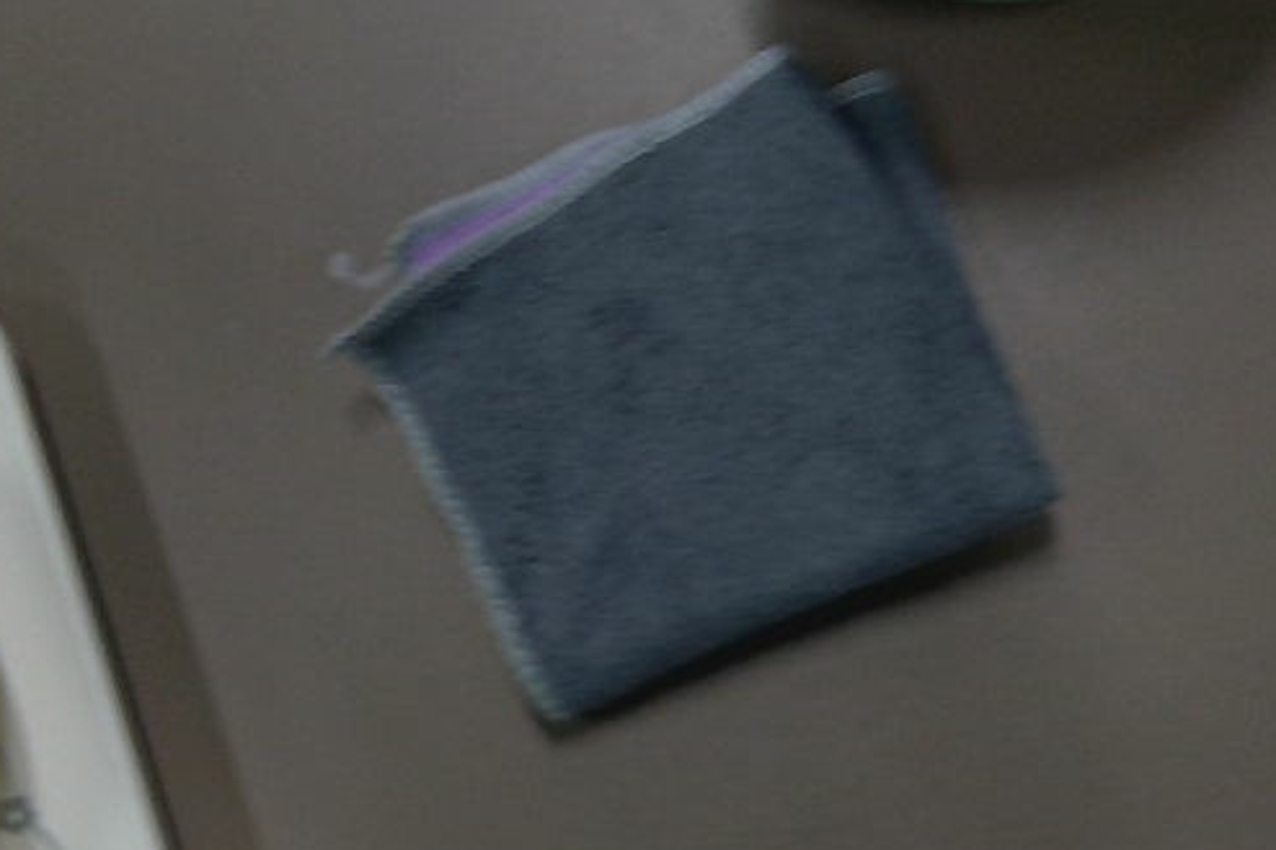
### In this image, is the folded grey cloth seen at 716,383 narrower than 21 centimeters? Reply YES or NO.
YES.

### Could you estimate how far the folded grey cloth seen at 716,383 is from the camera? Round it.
The camera is 0.28 meters from the folded grey cloth seen at 716,383.

